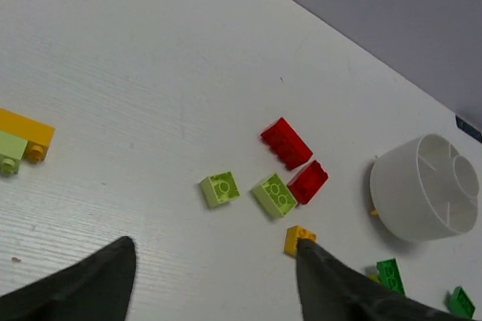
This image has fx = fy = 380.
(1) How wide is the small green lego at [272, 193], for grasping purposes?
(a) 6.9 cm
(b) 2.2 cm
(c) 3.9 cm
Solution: (c)
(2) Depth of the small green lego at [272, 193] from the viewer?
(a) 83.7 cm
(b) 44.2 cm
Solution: (b)
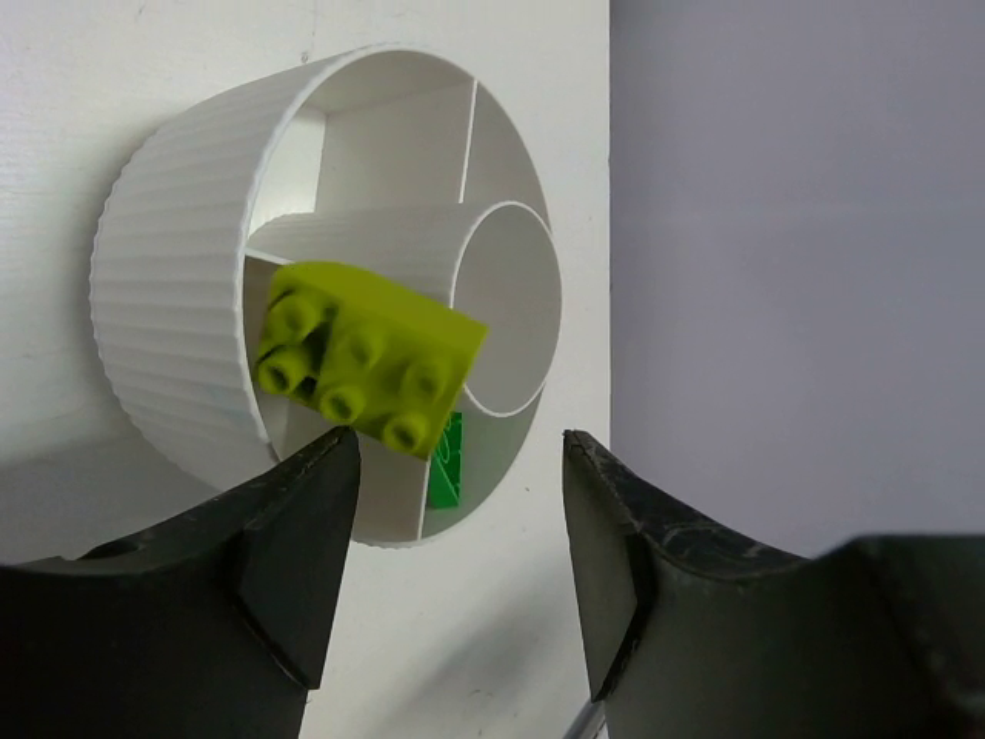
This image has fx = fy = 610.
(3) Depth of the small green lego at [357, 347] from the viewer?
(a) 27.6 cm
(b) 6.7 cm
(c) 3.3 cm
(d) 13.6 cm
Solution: (d)
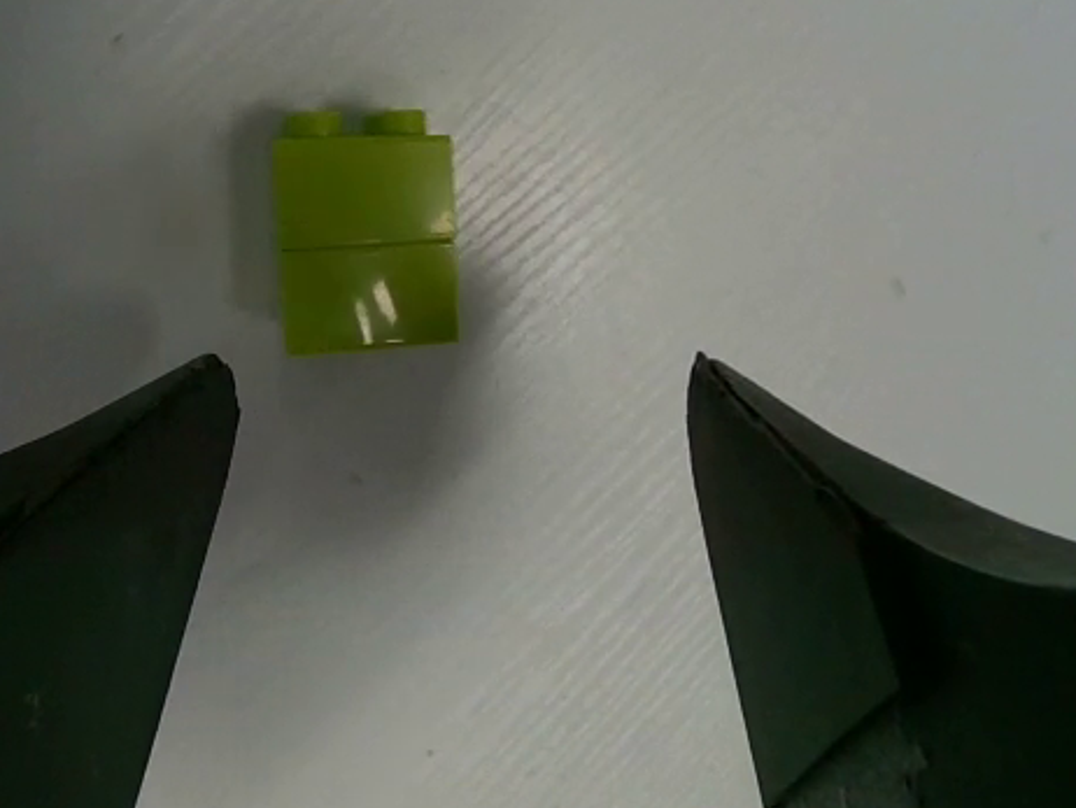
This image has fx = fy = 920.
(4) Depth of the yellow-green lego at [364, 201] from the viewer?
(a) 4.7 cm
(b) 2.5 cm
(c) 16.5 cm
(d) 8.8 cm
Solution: (c)
